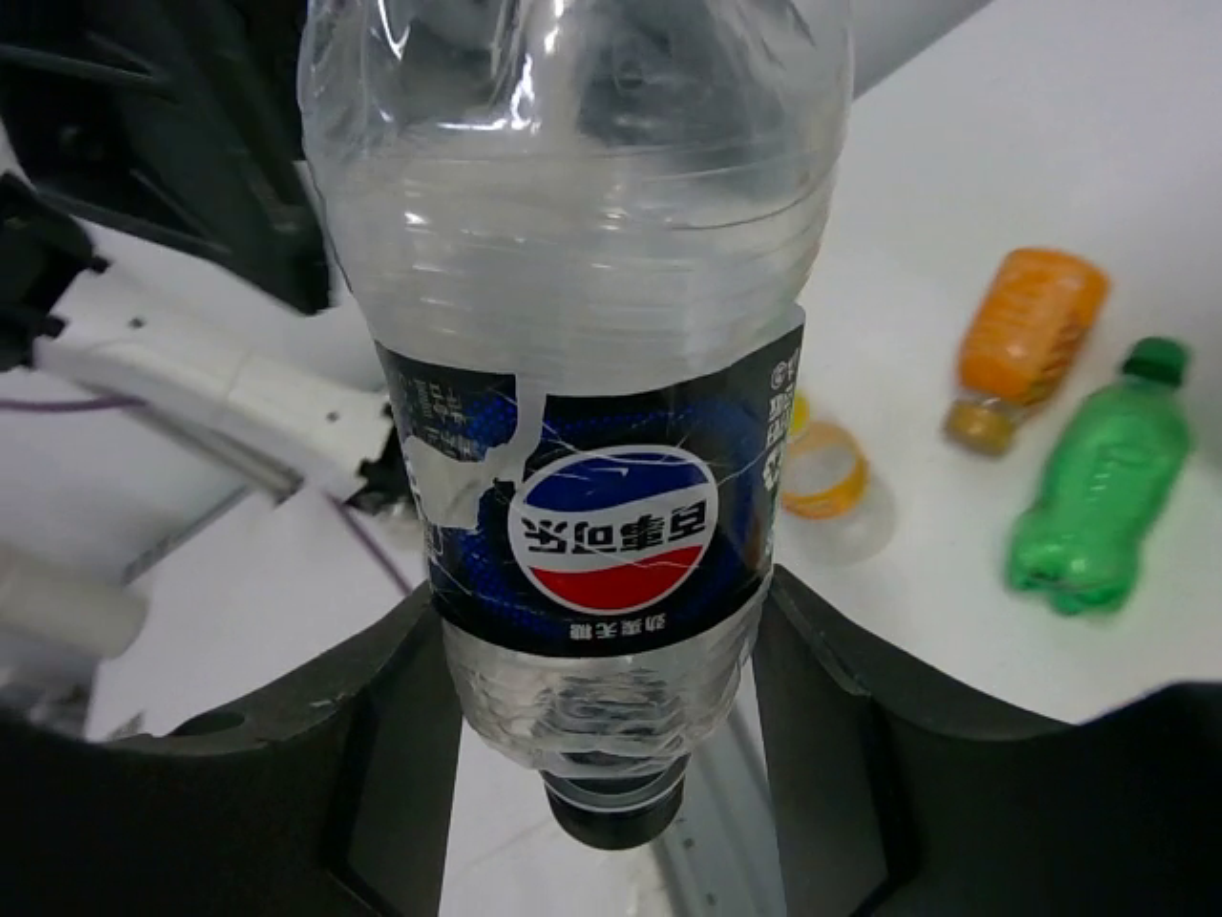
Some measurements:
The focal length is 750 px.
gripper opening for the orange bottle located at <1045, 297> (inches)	2.2
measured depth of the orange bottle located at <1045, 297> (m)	0.425
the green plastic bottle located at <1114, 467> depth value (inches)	15.0
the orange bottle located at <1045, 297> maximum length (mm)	121
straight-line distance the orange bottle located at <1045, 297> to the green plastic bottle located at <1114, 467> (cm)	10.7
